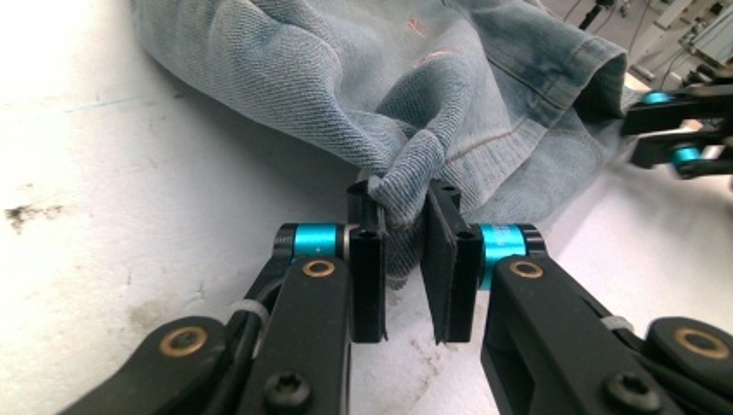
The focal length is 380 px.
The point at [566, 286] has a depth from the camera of 68 millimeters.
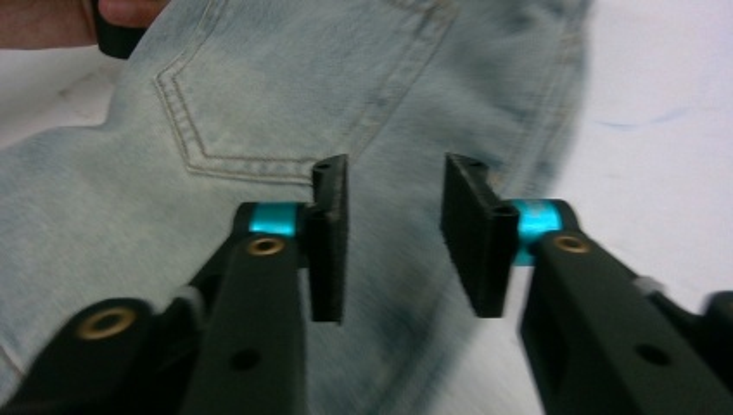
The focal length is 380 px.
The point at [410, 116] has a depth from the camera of 158 millimeters.
